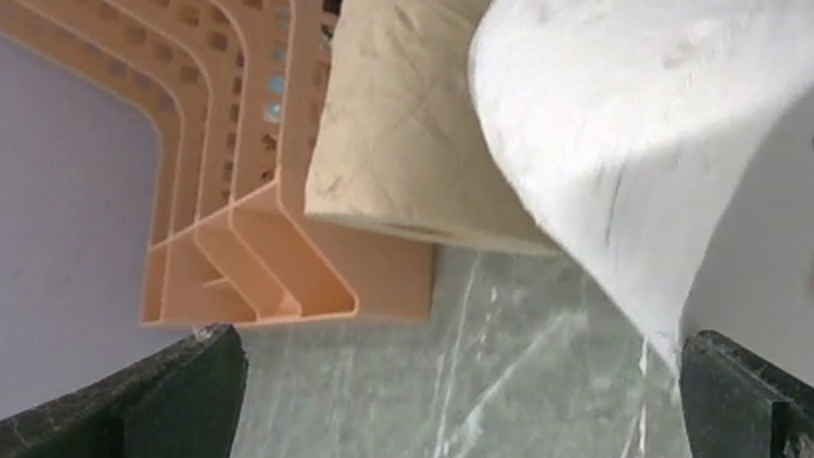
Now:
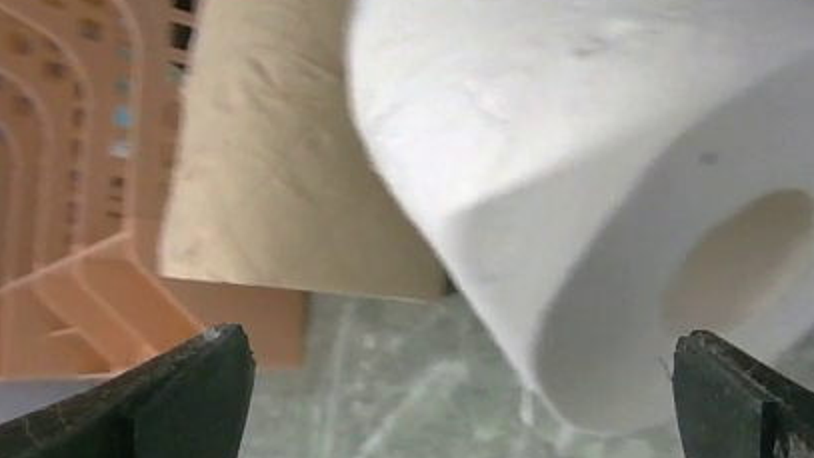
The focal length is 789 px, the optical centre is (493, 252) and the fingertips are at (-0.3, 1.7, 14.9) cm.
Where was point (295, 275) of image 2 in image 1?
[428, 208]
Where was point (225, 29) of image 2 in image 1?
out of view
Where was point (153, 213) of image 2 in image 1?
[300, 164]
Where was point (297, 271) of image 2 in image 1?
[430, 204]
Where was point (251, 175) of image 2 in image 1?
[391, 115]
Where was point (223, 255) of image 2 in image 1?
[362, 188]
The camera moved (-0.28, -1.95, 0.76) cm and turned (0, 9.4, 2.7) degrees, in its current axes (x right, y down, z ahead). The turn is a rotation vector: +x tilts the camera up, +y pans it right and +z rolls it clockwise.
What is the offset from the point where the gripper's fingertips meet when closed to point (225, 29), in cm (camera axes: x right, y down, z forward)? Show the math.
In image 1: out of view, so can't triangulate
Depth by eye ≈ 26.9 cm
Right of the camera = (x - centre x) * depth / focal length = (225 - 493) * 26.9 / 789 = -9.1 cm
Down from the camera = (y - centre y) * depth / focal length = (29 - 252) * 26.9 / 789 = -7.6 cm
From the fingertips = (right, down, depth) - fingertips = (-9.1, -7.6, 26.9) - (-0.3, 1.7, 14.9) = (-8.8, -9.3, 12.0) cm
Between the fingers? no
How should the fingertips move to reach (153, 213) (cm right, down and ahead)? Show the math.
In image 1: (300, 164)
Lens distortion: small
With the camera's turn undone = (300, 164) rotated by (0, -9.4, -2.7) degrees = (151, 172)
Disparity in y = 172 - 213 = -41 px
Pixels from centre = 172 - 252 = -80 px
Depth = (focal length * move down - pixels from centre * move ahead) / disparity = (789 * (-1.95) - (-80) * 0.76) / (-41) = (-1538.55 - (-60.8)) / (-41) = -1477.75 / (-41) = 36.0 cm
Right of the camera = (x - centre x) * depth / focal length = (153 - 493) * 36.0 / 789 = -15.5 cm
Down from the camera = (y - centre y) * depth / focal length = (213 - 252) * 36.0 / 789 = -1.8 cm
From the fingertips = (right, down, depth) - fingertips = (-15.5, -1.8, 36.0) - (-0.3, 1.7, 14.9) = (-15.2, -3.5, 21.1) cm
Between the fingers? no
